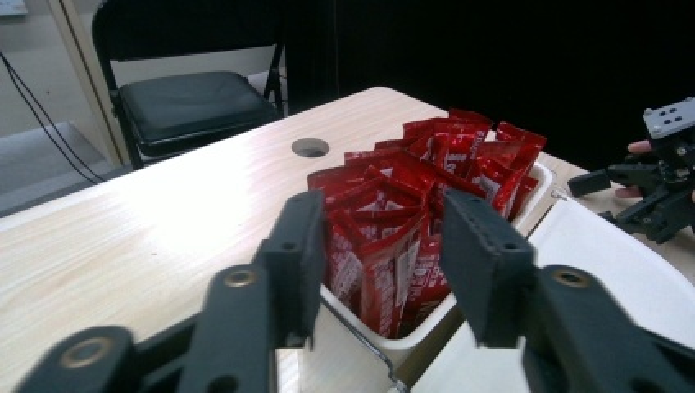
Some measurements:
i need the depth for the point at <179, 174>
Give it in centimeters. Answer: 39.2 cm.
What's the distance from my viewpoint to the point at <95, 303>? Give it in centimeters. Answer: 26.1 cm.
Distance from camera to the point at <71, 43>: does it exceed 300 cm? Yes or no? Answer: No.
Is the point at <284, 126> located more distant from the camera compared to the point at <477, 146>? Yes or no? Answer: Yes.
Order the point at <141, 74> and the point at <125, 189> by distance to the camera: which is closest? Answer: The point at <125, 189>.
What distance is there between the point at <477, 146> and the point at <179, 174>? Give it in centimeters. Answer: 32.6 cm.
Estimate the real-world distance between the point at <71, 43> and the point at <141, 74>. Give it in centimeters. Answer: 22.7 cm.
